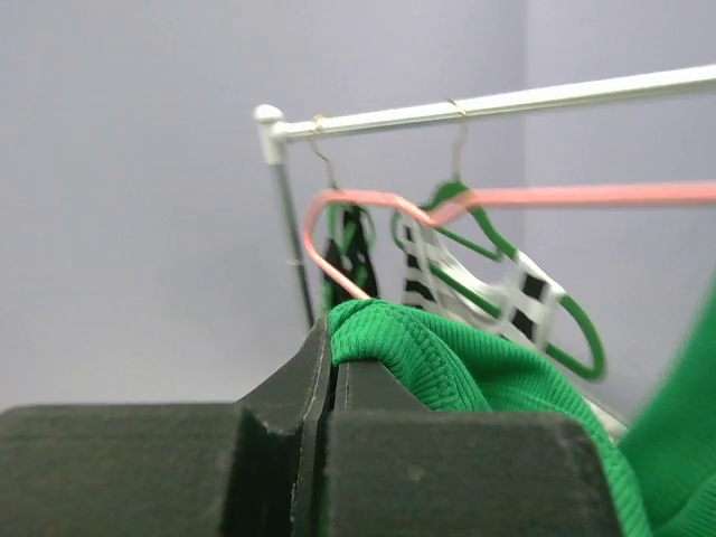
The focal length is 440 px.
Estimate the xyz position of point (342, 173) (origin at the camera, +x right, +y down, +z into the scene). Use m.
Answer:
(-0.030, -0.165, 0.723)

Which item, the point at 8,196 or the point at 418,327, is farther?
the point at 8,196

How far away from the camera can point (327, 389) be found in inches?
3.41

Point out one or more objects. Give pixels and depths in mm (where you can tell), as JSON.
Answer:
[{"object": "pink hanger", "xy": [559, 196]}, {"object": "ribbed green fabric", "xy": [470, 369], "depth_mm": 134}]

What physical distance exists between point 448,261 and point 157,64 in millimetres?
459

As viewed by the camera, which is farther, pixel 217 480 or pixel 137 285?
pixel 137 285

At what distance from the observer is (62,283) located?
0.610 meters

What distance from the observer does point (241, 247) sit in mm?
694

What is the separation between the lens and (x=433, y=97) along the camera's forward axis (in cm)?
74.2

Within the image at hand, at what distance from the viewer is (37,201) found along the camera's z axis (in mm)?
566

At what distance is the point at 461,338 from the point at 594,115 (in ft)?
2.332

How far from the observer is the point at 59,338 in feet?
2.073

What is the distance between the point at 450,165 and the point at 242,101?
0.378m

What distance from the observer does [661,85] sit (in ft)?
1.250

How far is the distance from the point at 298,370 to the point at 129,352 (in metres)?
0.685

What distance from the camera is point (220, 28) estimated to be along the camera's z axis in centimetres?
58.4

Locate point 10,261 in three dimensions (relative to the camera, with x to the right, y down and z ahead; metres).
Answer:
(-0.466, -0.017, 0.576)

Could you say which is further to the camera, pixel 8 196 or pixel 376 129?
pixel 8 196
